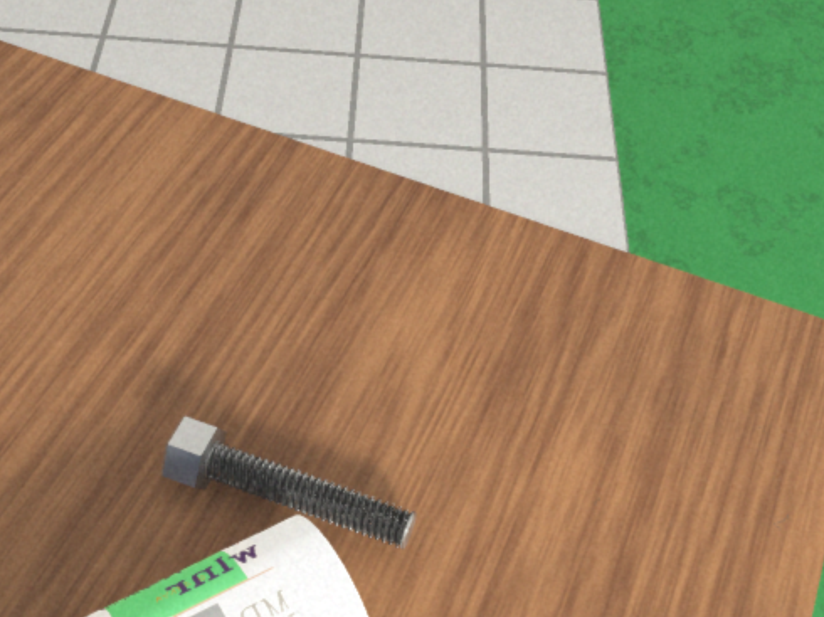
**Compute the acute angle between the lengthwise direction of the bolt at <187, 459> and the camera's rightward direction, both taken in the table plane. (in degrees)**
20

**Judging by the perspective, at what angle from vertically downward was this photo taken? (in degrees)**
41

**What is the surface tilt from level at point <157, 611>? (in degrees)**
21

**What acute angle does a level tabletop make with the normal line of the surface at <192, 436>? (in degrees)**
90

